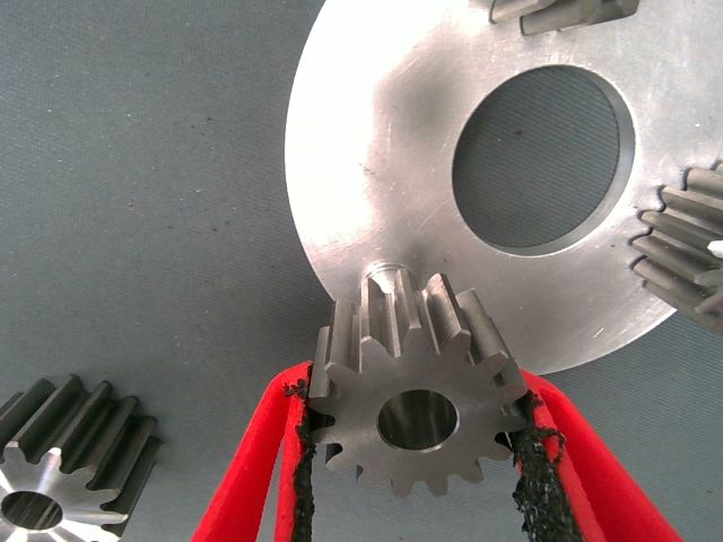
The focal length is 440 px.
[request] 21 mm wide hole, the larger gear seen at x=418, y=381 pass or not
True or false?
[reply] False.
